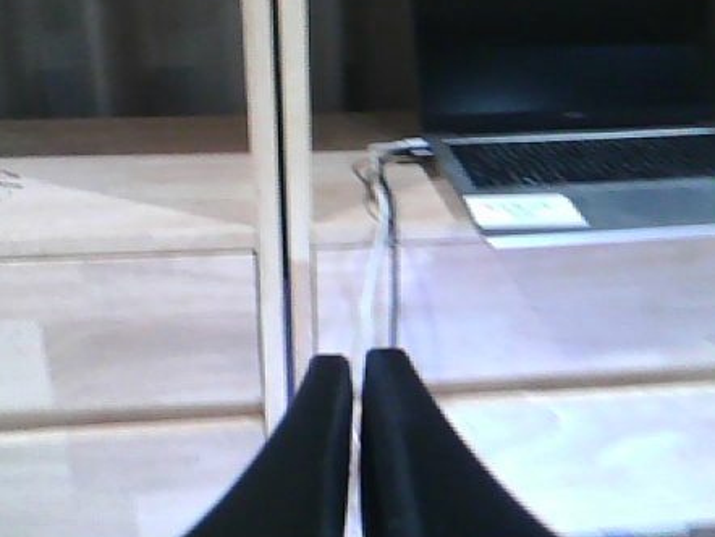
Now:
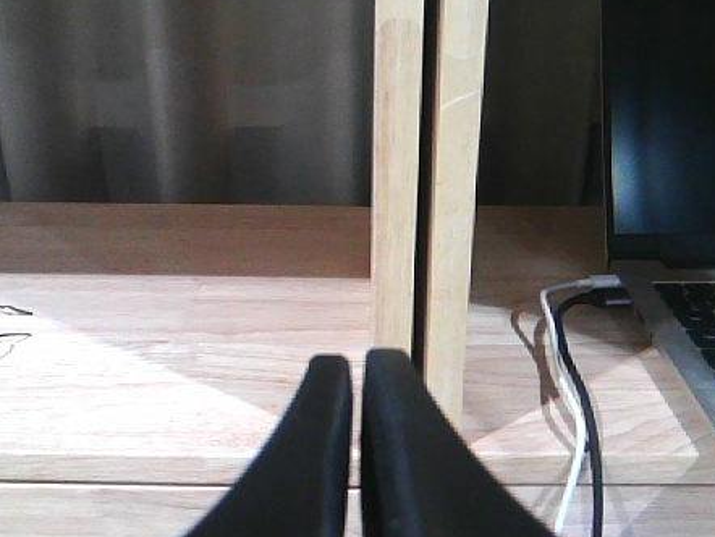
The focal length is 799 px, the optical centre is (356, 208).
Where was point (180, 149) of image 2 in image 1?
[112, 82]
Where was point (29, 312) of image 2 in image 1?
[18, 175]
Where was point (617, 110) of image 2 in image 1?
[422, 32]
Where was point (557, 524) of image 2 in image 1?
[372, 267]
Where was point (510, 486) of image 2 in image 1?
[343, 246]
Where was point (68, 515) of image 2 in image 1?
[63, 280]
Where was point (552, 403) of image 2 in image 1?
[371, 203]
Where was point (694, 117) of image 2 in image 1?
[474, 35]
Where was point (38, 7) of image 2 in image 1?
out of view
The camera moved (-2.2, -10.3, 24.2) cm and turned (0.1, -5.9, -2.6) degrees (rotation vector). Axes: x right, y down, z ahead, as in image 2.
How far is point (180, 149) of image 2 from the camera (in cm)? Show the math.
In image 1: (112, 82)
Lens distortion: small
With the camera's turn undone = (112, 82) rotated by (-0.1, 5.9, 2.6) degrees = (205, 78)
Shift in y = 78 - 149 = -71 px
Pixels from centre = 78 - 208 = -130 px
Depth = (focal length * move down - pixels from centre * move ahead) / shift = (799 * (-10.3) - (-130) * 24.2) / (-71) = (-8229.7 - (-3146)) / (-71) = -5083.7 / (-71) = 71.6 cm
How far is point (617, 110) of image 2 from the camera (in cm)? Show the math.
In image 1: (422, 32)
Lens distortion: small
With the camera's turn undone = (422, 32) rotated by (-0.1, 5.9, 2.6) degrees = (514, 36)
Shift in x = 514 - 617 = -103 px
Pixels from centre = 514 - 356 = 158 px
Depth = (focal length * move right - pixels from centre * move ahead) / shift = (799 * (-2.2) - 158 * 24.2) / (-103) = (-1757.8 - 3823.6) / (-103) = -5581.4 / (-103) = 54.2 cm
